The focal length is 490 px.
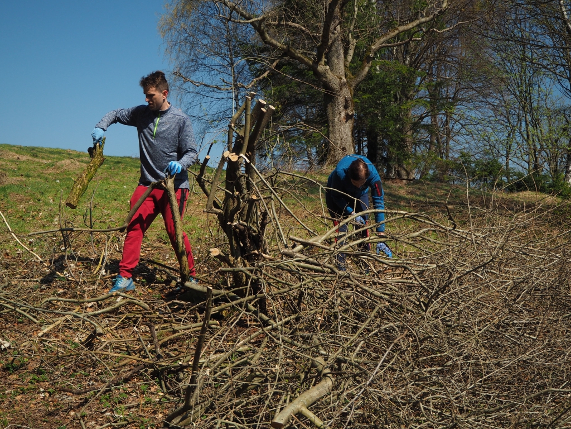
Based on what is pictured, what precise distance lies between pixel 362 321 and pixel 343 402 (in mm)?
619

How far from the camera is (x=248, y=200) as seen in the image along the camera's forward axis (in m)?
3.77

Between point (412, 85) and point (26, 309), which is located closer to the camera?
point (26, 309)

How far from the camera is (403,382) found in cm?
261

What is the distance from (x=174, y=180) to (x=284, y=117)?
10.7 meters

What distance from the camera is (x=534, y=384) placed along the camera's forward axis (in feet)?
8.91

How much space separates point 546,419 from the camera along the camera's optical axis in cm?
265

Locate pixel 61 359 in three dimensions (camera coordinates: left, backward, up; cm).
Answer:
(166, -367, -107)

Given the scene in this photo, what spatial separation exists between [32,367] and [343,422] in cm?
233

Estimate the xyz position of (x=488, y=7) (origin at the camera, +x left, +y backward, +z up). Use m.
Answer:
(-5.33, -12.69, 5.42)

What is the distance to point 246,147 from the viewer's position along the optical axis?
11.8 feet

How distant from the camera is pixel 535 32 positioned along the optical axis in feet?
30.6

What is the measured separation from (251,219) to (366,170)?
118cm

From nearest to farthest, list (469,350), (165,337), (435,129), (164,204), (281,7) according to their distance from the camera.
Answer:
(469,350)
(165,337)
(164,204)
(281,7)
(435,129)

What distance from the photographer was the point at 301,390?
2.78 metres

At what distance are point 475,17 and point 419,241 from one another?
1334 centimetres

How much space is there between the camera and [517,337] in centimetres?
320

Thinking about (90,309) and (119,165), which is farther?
(119,165)

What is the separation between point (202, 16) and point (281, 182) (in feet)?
39.8

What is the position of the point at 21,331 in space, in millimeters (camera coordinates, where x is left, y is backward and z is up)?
(2144, -4040, -949)

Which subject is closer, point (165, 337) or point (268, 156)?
point (165, 337)

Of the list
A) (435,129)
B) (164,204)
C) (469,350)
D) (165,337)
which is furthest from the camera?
(435,129)

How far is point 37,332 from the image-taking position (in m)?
4.00
